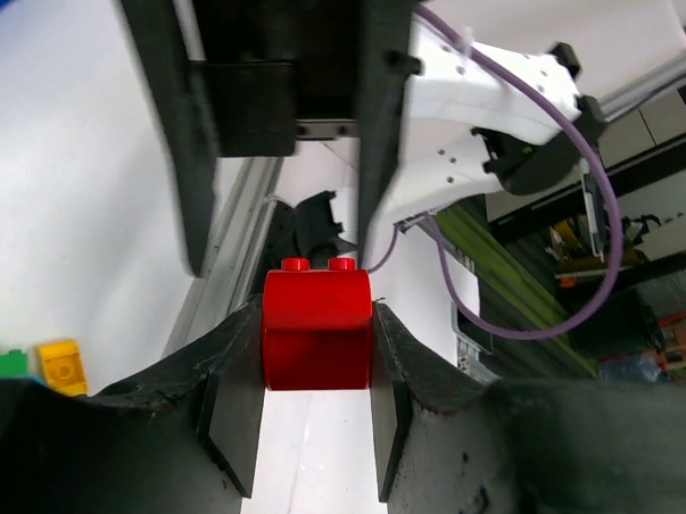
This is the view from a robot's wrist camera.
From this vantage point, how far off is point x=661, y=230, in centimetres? 384.2 cm.
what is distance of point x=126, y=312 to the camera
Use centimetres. 48.4 cm.
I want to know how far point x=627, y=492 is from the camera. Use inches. 1.1 in.
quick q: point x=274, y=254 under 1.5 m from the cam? Yes.
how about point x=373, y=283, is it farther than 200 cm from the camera No.
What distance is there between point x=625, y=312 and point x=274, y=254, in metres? 4.073 m.
